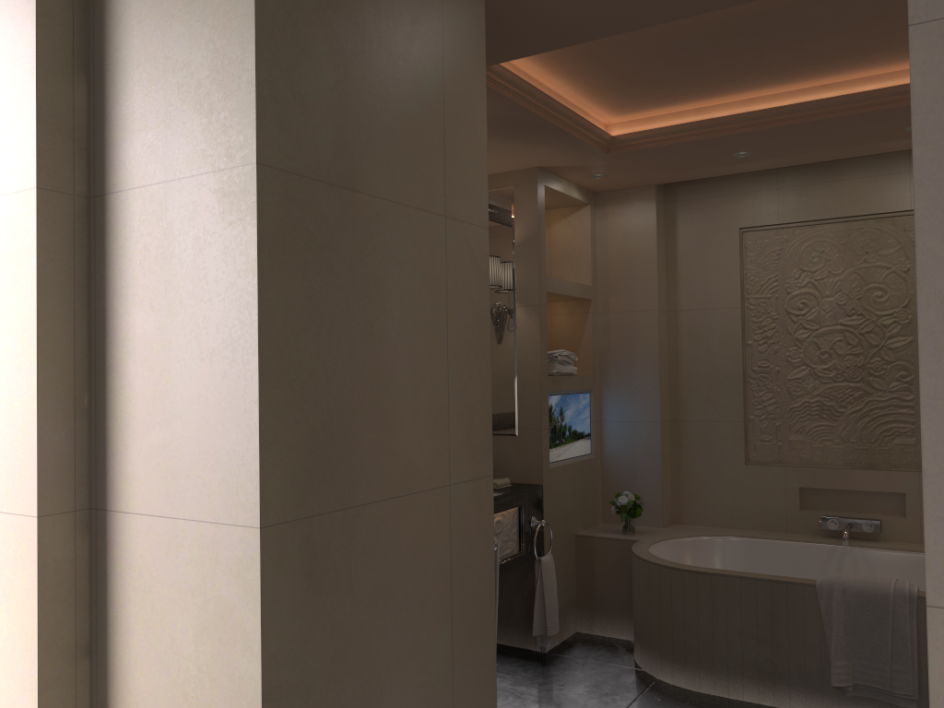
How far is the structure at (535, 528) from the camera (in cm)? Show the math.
Edges: (532, 515), (538, 560)
Real size ≈ 22.4 cm
Size in the image = √((538 − 532)² + (560 − 515)²) = 45 px
Focal length ≈ 820 px
Distance = focal length × real size / size in the image = 820 × 22.4 / 45 = 408.2 cm
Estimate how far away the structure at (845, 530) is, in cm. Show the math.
Edges: (821, 527), (880, 531)
Real size ≈ 30.3 cm
Size in the image = √((880 − 821)² + (531 − 527)²) = 59 px
Distance = focal length × real size / size in the image = 820 × 30.3 / 59 = 421.1 cm
